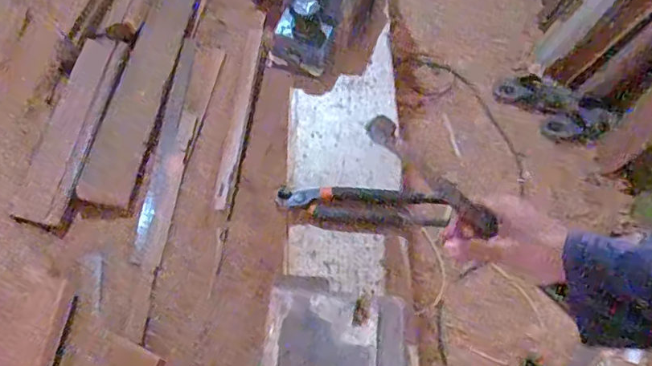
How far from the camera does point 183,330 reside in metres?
1.179

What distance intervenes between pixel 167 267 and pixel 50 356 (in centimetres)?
29.7

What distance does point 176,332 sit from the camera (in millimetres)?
1170

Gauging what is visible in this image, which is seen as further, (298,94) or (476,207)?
(298,94)

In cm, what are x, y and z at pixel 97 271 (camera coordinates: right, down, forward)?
(-50.6, 19.7, 120.3)

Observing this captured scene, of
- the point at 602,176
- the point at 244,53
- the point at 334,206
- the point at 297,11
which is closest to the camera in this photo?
the point at 602,176

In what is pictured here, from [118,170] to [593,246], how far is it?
45.57 inches

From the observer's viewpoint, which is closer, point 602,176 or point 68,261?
point 602,176

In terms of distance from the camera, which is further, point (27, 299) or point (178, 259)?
point (178, 259)

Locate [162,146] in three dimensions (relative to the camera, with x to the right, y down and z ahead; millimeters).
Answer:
(-428, -96, 1423)

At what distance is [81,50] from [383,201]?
1189 millimetres

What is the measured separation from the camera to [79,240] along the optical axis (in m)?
1.231

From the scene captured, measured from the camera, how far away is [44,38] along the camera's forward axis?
1486 millimetres

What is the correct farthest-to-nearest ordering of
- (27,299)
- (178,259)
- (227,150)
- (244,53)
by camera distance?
(244,53) → (227,150) → (178,259) → (27,299)

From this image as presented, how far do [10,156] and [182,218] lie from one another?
42.4 centimetres

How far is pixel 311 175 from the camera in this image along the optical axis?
0.674 m

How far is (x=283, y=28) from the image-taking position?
72.2cm

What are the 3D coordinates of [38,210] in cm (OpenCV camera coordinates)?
(-65.3, 6.3, 123.3)

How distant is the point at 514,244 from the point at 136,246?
991 millimetres

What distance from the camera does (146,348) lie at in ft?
3.735

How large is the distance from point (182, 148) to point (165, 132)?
2.43 inches

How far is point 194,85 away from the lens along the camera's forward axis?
160.0cm

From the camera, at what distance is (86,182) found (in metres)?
1.292
